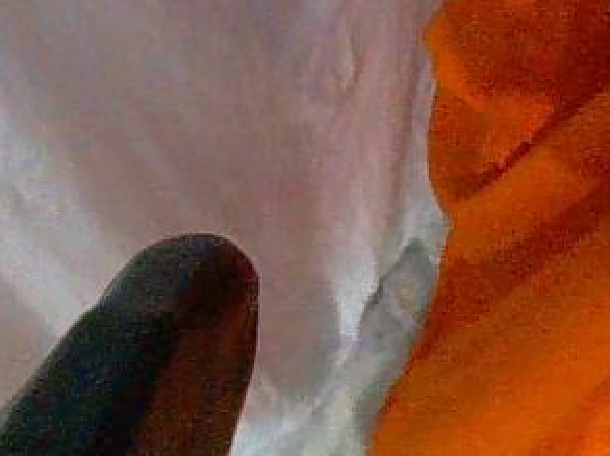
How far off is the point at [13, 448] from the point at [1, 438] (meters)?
roughly 0.002 meters
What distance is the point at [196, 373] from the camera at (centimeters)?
roughly 8.2 centimeters
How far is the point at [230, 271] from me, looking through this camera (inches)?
roughly 3.7 inches
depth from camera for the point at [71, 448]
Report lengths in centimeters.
roughly 6.6 centimeters
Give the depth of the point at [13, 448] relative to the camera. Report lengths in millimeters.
roughly 67 millimeters
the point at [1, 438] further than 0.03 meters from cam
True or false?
true
